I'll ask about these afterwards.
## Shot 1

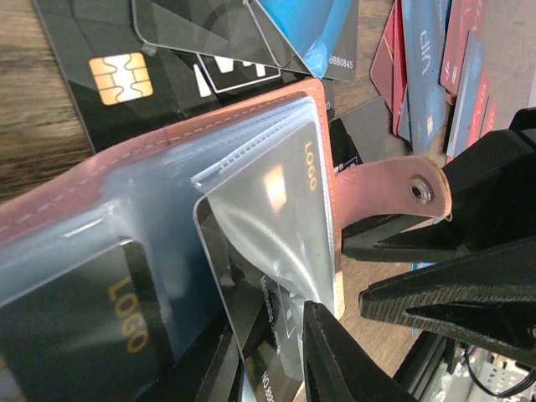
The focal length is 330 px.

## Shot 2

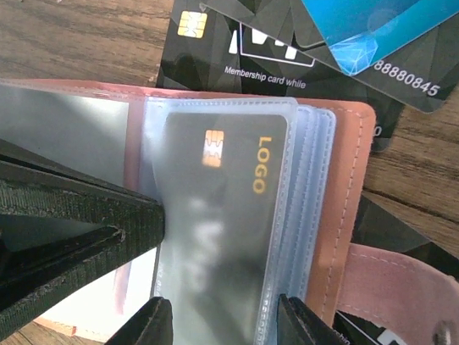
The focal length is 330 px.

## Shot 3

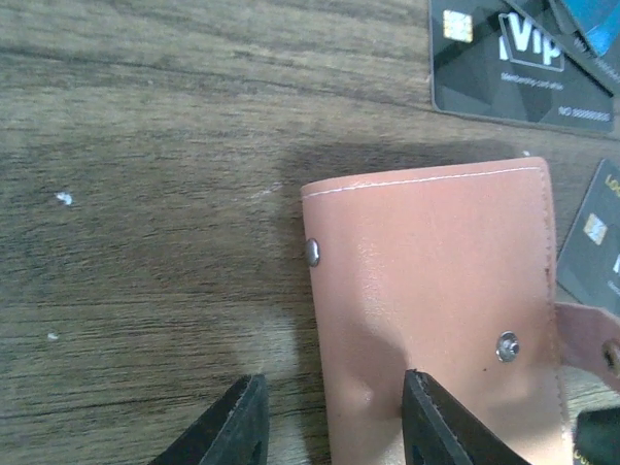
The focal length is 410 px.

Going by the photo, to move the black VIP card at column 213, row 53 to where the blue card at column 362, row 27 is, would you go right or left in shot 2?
right
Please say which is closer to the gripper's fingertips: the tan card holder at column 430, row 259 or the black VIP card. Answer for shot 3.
tan card holder
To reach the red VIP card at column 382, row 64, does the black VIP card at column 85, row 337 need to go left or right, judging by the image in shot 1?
right
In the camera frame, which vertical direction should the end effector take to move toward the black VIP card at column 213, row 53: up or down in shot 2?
up
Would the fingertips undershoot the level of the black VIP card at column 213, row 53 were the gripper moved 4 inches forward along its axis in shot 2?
nope
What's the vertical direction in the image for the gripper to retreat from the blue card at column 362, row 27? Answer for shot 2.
down
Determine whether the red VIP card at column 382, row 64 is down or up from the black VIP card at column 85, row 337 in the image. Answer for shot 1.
up
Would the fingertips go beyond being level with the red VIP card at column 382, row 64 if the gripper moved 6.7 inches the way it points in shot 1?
yep
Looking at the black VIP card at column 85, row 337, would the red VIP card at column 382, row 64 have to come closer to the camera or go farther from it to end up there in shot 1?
closer
